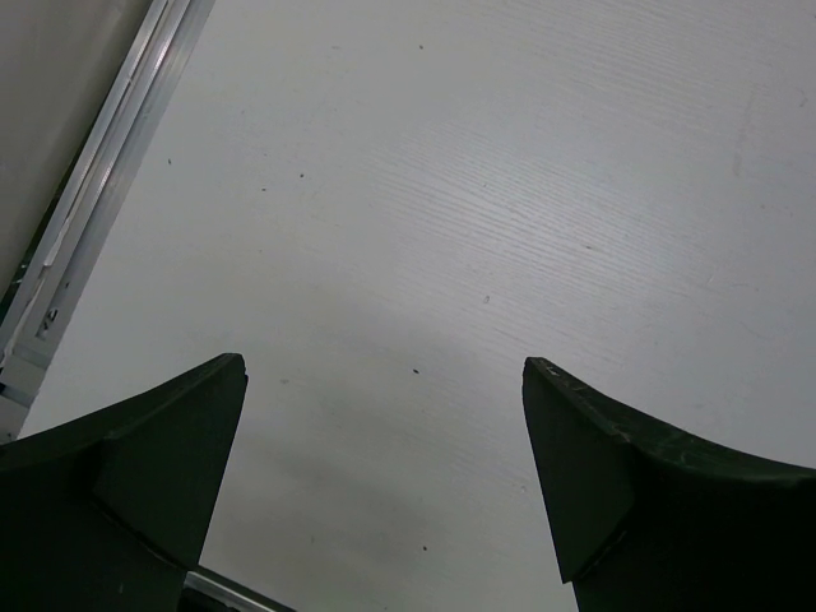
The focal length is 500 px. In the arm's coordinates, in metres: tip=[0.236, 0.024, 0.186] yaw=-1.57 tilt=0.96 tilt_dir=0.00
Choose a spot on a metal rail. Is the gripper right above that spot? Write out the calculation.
Metal rail: pixel (91, 204)
Going straight down, the gripper lands at: (394, 357)
Gap right in the image: about -0.229 m
Gap up in the image: about 0.113 m
Image right, in the arm's axes = (cos(yaw), sin(yaw)) = (cos(-1.57), sin(-1.57)) = (0.001, -1.000)
Image up, in the arm's axes = (-sin(yaw), cos(yaw)) = (1.000, 0.001)
Move = gap right * image right + gap up * image up = -0.229 * (0.001, -1.000) + 0.113 * (1.000, 0.001) = (0.113, 0.229) m
New position = tip + move = (0.236, 0.024) + (0.113, 0.229) = (0.349, 0.253) m
Distance to move = sqrt(0.113^2 + 0.229^2) = 0.255 m
Lined up (within 0.02 m)? 0.255 >= 0.02, so no
